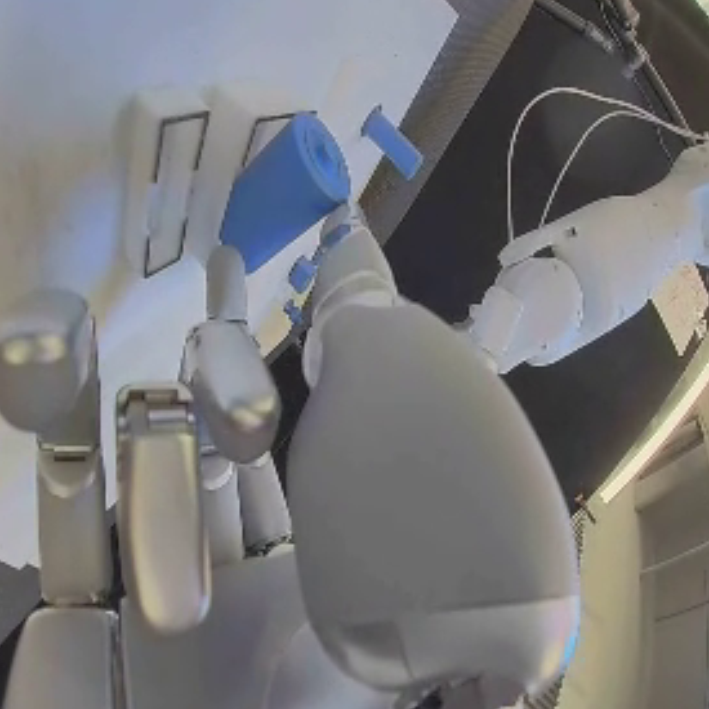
Q1. What depth does the camera see the spot at (135, 336) at in inches? Digits only.
A1. 5.9

Q2. What depth does the camera see the spot at (542, 81) at in inches? Digits only.
A2. 21.6

Q3. What depth does the camera see the spot at (475, 137) at in inches? Digits only.
A3. 25.6

Q4. What depth does the camera see the spot at (542, 395) at in inches? Digits only.
A4. 39.7

Q5. What depth does the camera see the spot at (194, 155) at in inches? Digits only.
A5. 3.8

Q6. What depth does the camera see the spot at (212, 9) at in inches? Digits only.
A6. 3.0

